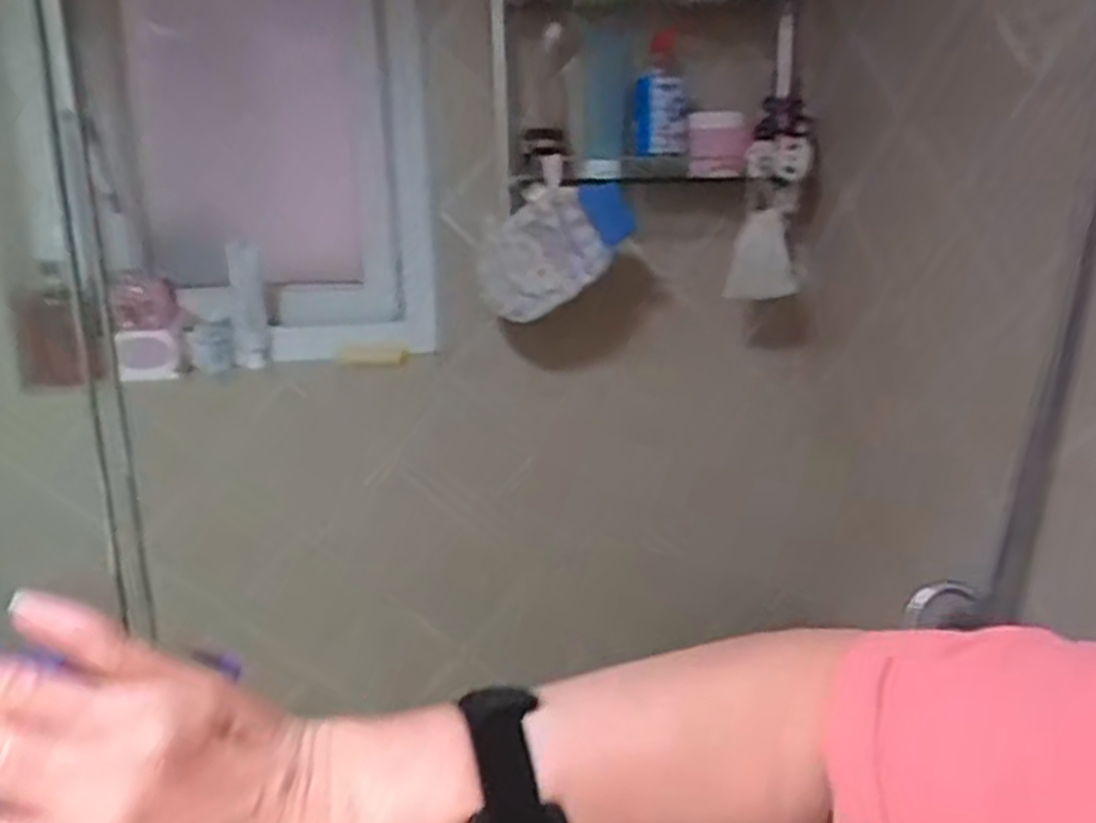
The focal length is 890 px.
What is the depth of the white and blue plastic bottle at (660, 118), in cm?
111.6
